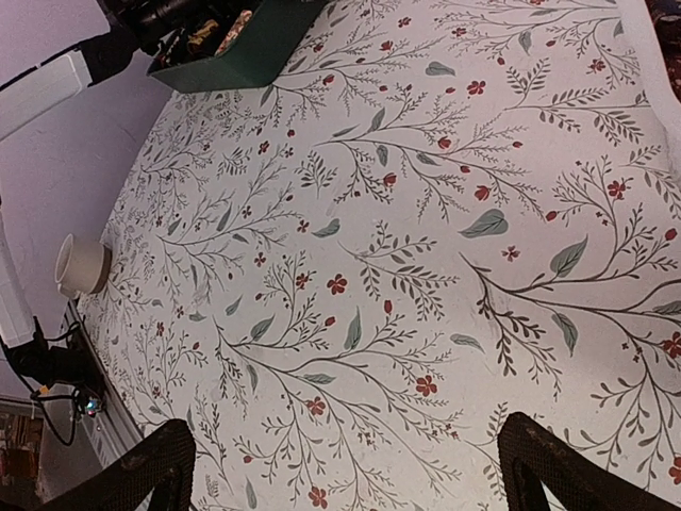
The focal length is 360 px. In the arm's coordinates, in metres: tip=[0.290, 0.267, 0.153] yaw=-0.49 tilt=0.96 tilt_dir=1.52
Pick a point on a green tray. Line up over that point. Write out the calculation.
Green tray: pixel (256, 58)
Where the gripper would land: (464, 409)
Error right in the image ~ -0.168 m
Error up in the image ~ 0.384 m
Image right, in the arm's axes = (cos(yaw), sin(yaw)) = (cos(-0.49), sin(-0.49)) = (0.882, -0.471)
Image up, in the arm's axes = (-sin(yaw), cos(yaw)) = (0.471, 0.882)
Move = error right * image right + error up * image up = -0.168 * (0.882, -0.471) + 0.384 * (0.471, 0.882) = (0.033, 0.418) m
Goal = tip + move = (0.290, 0.267) + (0.033, 0.418) = (0.323, 0.685) m
Length of the move = sqrt(0.033**2 + 0.418**2) = 0.419 m
Lined up to begin with (within 0.02 m)? 0.419 >= 0.02, so no
